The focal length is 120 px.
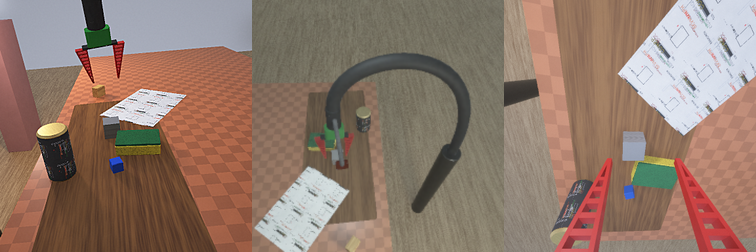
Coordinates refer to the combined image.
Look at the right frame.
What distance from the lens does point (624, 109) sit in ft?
0.87

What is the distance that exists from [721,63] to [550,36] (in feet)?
1.03

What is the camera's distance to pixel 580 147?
0.30 m

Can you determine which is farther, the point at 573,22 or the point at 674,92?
the point at 674,92

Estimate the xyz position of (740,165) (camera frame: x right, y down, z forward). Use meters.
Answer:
(0.332, 0.119, 0.350)

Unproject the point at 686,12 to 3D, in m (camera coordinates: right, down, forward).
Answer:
(0.094, -0.188, 0.196)

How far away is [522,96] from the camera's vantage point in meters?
0.55

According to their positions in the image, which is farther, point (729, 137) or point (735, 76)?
point (729, 137)

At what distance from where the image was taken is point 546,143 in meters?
1.21

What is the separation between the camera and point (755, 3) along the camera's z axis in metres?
0.19

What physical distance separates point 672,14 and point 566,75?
0.21 metres

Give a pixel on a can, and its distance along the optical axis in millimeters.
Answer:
(571, 210), 266 millimeters

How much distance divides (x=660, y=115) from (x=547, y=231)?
259.6 centimetres

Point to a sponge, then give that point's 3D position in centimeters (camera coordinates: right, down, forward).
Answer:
[654, 172], at (6.2, 11.6, 29.9)

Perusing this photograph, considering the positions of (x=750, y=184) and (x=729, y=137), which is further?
(x=750, y=184)

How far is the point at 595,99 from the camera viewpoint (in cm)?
25.3

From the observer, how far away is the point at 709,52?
0.727ft

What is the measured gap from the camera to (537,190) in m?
1.48

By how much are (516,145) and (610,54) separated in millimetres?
1488

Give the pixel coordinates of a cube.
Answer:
(633, 145)
